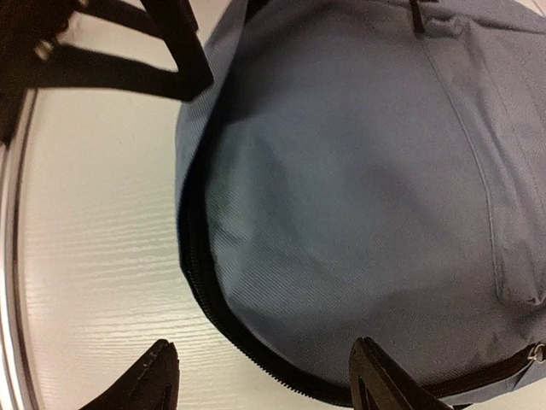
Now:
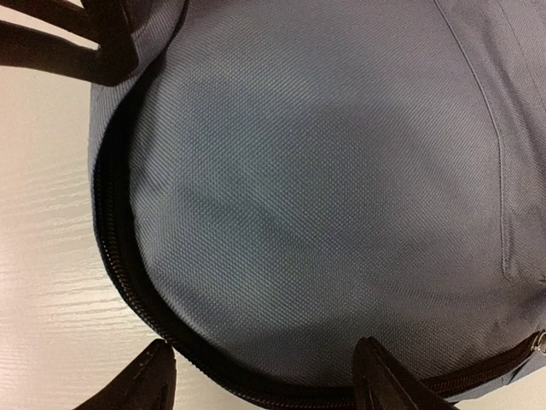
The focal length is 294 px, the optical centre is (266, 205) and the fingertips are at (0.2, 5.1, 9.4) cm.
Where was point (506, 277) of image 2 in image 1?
[500, 300]
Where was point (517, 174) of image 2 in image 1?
[505, 218]
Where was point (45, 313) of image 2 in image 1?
[134, 329]
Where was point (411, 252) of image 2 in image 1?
[420, 283]
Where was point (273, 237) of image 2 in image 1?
[320, 277]
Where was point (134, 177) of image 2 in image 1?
[211, 229]
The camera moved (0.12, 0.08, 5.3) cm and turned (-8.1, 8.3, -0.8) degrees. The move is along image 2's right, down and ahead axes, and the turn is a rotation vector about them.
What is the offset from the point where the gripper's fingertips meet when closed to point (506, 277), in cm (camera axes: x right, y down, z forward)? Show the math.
Match in image 1: (500, 300)
Lens distortion: large, but it has little effect on this depth
With the camera's turn undone = (500, 300) rotated by (8.1, -8.3, 0.8) degrees = (430, 252)
Shift in x = 430 - 506 = -76 px
Pixels from centre = 430 - 266 = 164 px
Depth = (focal length · move right - pixels from centre · move ahead) / shift = (294 · 0.12 - 164 · 5.3) / (-76) = (35.28 - 869.2) / (-76) = -833.92 / (-76) = 11.0 cm
Right of the camera ≈ 11.9 cm
Down from the camera ≈ 3.6 cm
Offset = (right, down, depth) - fingertips = (11.9, 3.6, 11.0) - (0.2, 5.1, 9.4) = (11.7, -1.5, 1.6) cm
Between the fingers? no
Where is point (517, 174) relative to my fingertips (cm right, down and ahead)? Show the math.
Match in image 1: (505, 218)
Lens distortion: large, but it has little effect on this depth
With the camera's turn undone = (505, 218) rotated by (8.1, -8.3, 0.8) degrees = (442, 180)
Shift in x = 442 - 517 = -75 px
Pixels from centre = 442 - 266 = 176 px
Depth = (focal length · move right - pixels from centre · move ahead) / shift = (294 · 0.12 - 176 · 5.3) / (-75) = (35.28 - 932.8) / (-75) = -897.52 / (-75) = 12.0 cm
Right of the camera ≈ 13.7 cm
Down from the camera ≈ -1.7 cm
Offset = (right, down, depth) - fingertips = (13.7, -1.7, 12.0) - (0.2, 5.1, 9.4) = (13.5, -6.8, 2.6) cm
Between the fingers? no
